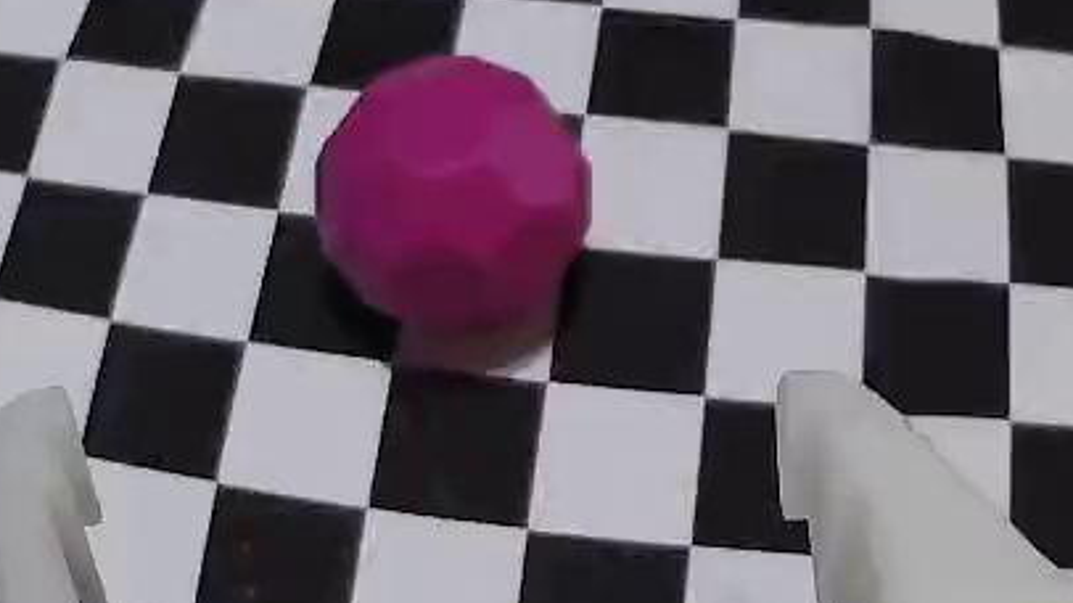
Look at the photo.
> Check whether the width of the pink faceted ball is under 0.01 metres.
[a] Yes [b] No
[b] No
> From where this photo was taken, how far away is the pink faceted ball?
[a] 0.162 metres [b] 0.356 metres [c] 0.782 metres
[a] 0.162 metres
